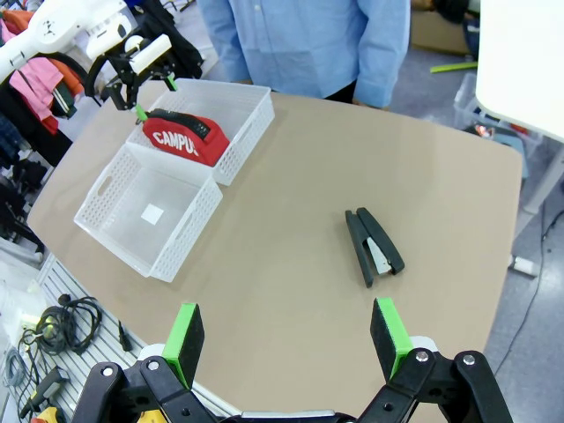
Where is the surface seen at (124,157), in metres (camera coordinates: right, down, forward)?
(-0.361, -0.137, 0.667)

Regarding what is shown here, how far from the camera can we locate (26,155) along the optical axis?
8.109 ft

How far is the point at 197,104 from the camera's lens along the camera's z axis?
0.756 metres

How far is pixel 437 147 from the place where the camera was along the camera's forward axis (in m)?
0.527

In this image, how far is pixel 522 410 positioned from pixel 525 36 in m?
1.411

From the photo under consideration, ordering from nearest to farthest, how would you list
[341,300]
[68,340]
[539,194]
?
[341,300], [68,340], [539,194]

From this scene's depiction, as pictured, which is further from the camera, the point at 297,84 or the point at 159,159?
the point at 297,84

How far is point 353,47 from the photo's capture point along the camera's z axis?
0.623 meters

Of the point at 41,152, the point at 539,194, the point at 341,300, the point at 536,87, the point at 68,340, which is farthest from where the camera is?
the point at 41,152

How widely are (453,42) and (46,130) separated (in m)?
2.722

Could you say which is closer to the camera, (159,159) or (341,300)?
(341,300)

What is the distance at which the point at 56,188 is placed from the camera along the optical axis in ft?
2.665

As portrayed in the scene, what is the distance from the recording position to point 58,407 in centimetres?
61.6

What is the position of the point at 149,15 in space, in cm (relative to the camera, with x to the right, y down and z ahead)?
(-93.4, -141.8, 180.3)

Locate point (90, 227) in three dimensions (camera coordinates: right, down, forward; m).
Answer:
(-0.424, 0.024, 0.622)

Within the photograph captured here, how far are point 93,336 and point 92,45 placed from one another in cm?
68.6

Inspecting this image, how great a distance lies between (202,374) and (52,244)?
57.5 centimetres

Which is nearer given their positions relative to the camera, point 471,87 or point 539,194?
point 539,194

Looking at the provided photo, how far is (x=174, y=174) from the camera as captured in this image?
648 mm

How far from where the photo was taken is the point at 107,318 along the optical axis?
711mm

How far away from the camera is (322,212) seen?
53.3 centimetres

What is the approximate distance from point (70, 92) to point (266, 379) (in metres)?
2.067

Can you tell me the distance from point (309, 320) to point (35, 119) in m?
1.937
